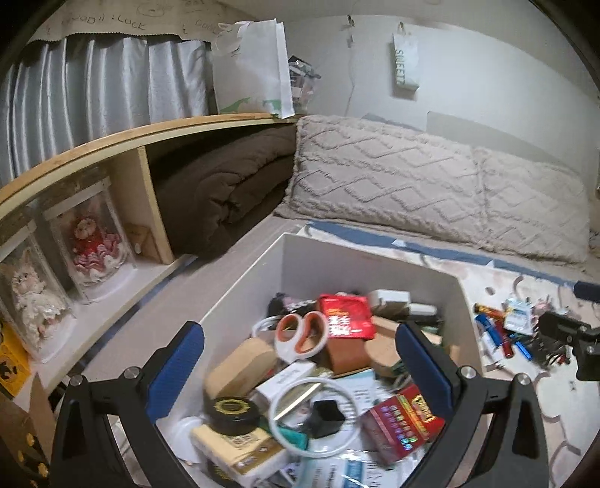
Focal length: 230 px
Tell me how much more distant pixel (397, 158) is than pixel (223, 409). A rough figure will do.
My estimate is 17 in.

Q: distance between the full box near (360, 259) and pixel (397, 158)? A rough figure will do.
19 in

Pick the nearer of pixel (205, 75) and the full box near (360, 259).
The full box near (360, 259) is nearer.

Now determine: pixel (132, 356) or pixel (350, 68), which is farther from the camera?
Pixel (350, 68) is further.

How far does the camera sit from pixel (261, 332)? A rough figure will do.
That's 11 in.

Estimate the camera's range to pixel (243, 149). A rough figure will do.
The camera is 20 in from pixel (243, 149).

